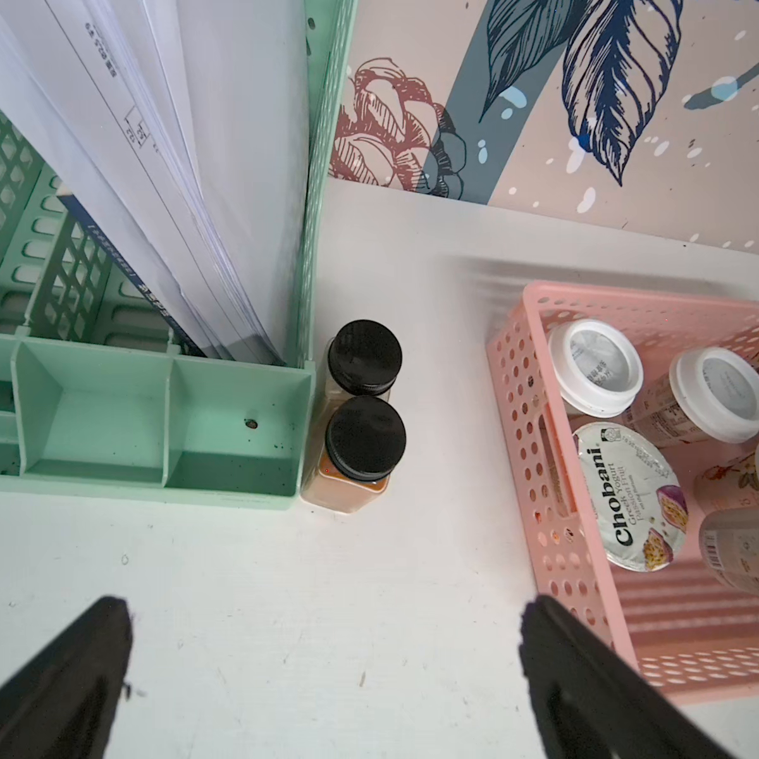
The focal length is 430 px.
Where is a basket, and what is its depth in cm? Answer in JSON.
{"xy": [711, 641], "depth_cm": 32.0}
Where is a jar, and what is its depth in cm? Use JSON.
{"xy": [361, 444], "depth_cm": 22.6}
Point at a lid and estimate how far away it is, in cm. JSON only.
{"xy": [639, 504], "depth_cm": 29.6}
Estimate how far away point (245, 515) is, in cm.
30.0
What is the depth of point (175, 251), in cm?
21.1
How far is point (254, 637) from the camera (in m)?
0.272
